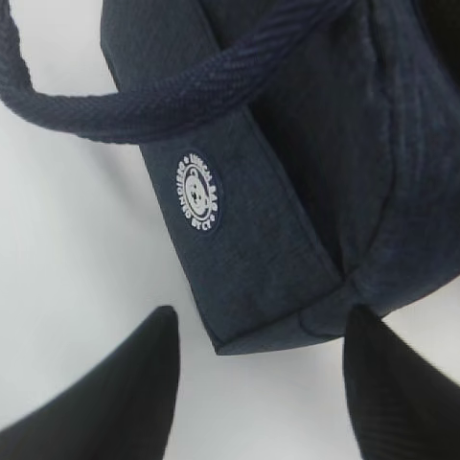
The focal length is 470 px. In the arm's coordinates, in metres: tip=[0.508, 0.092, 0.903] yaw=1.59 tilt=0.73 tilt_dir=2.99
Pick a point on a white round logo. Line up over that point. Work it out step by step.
White round logo: pixel (197, 192)
Spot straight below the gripper: (218, 370)
Error right in the picture ≈ -0.018 m
Error up in the picture ≈ 0.071 m
Picture right, in the arm's axes = (cos(yaw), sin(yaw)) = (cos(1.59), sin(1.59)) = (-0.019, 1.000)
Picture up, in the arm's axes = (-sin(yaw), cos(yaw)) = (-1.000, -0.019)
Move = error right × picture right + error up × picture up = -0.018 × (-0.019, 1.000) + 0.071 × (-1.000, -0.019) = (-0.071, -0.019) m
New position = tip + move = (0.508, 0.092) + (-0.071, -0.019) = (0.437, 0.073) m
Length of the move = √((-0.071)² + (-0.019)²) = 0.073 m
Lined up before moving (within 0.02 m)? 0.073 ≥ 0.02, so no
